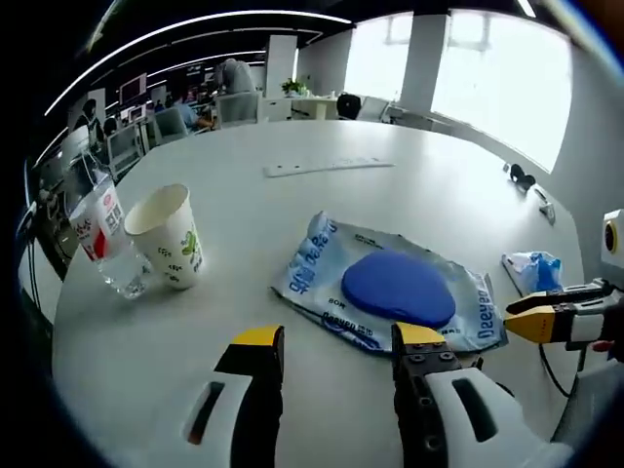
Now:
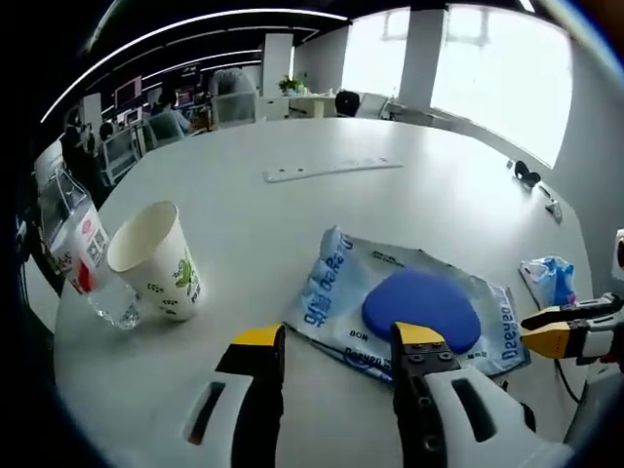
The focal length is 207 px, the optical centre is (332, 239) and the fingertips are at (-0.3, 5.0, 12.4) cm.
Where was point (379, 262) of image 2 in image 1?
[360, 244]
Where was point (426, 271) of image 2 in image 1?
[403, 253]
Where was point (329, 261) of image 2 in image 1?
[314, 240]
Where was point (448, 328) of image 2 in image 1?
[422, 305]
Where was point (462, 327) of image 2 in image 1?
[436, 305]
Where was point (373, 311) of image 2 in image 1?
[352, 285]
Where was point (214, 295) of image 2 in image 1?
[214, 268]
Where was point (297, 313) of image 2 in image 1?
[284, 281]
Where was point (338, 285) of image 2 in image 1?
[322, 261]
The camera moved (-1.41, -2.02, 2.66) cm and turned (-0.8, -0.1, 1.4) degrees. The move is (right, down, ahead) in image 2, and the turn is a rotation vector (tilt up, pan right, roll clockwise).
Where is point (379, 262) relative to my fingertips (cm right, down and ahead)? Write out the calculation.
Match in image 1: (360, 244)
Lens distortion: small
With the camera's turn undone = (360, 244) rotated by (0.8, 0.1, -1.4) degrees = (360, 240)
Shift in y = 240 - 262 = -22 px
Pixels from centre = 240 - 239 = 1 px
Depth = (focal length * move down - pixels from centre * move ahead) / shift = (207 * (-2.02) - 1 * 2.66) / (-22) = (-418.14 - 2.66) / (-22) = -420.8 / (-22) = 19.1 cm
Right of the camera ≈ 4.5 cm
Down from the camera ≈ 2.2 cm
Offset = (right, down, depth) - fingertips = (4.5, 2.2, 19.1) - (-0.3, 5.0, 12.4) = (4.8, -2.8, 6.7) cm
Would closing now pinch that exact spot? no
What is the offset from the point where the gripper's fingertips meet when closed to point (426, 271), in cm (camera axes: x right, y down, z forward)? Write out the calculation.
Match in image 1: (403, 253)
Lens distortion: too large to triangulate
Depth ≈ 18.5 cm
Right of the camera ≈ 9.2 cm
Down from the camera ≈ 3.1 cm
Offset = (right, down, depth) - fingertips = (9.2, 3.1, 18.5) - (-0.3, 5.0, 12.4) = (9.5, -1.9, 6.1) cm
Would closing now pinch that exact spot? no
